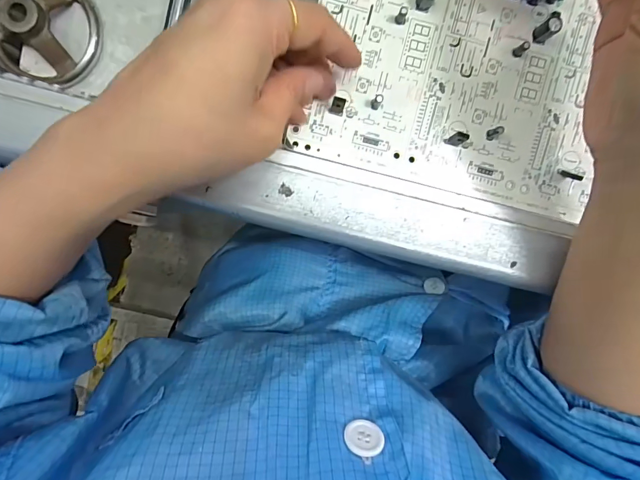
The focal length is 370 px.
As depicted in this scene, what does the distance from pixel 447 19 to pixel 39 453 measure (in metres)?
0.33

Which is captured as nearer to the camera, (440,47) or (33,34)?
(440,47)

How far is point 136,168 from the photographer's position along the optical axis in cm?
14.7

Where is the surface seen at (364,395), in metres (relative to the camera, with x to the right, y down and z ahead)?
(0.025, 0.090, 0.215)

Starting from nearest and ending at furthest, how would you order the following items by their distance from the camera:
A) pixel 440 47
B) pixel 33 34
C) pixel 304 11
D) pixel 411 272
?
pixel 304 11 < pixel 440 47 < pixel 33 34 < pixel 411 272

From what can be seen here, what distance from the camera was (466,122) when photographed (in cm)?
23.8

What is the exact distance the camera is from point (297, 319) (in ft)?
1.07

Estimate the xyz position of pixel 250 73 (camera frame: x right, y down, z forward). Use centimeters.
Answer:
(-2.9, -6.8, 15.0)

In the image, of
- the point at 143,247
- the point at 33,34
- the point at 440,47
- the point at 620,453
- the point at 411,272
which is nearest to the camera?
the point at 620,453

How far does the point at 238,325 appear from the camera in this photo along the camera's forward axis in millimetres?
336

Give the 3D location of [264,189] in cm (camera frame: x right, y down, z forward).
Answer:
(-3.4, -3.1, 22.6)

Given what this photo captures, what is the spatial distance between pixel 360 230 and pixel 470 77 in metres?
0.12

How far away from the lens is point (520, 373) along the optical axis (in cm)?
24.3

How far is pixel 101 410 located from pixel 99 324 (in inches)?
2.00

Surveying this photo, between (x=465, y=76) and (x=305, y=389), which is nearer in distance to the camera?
(x=305, y=389)

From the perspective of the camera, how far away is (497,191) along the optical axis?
24.3cm

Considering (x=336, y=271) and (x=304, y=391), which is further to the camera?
(x=336, y=271)

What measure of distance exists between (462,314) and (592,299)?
0.18m

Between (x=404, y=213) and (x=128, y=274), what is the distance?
91.1cm

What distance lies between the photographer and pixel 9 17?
278 mm

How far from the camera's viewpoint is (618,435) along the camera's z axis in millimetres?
194

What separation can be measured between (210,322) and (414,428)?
21.0 cm

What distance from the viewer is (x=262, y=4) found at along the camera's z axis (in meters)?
0.14
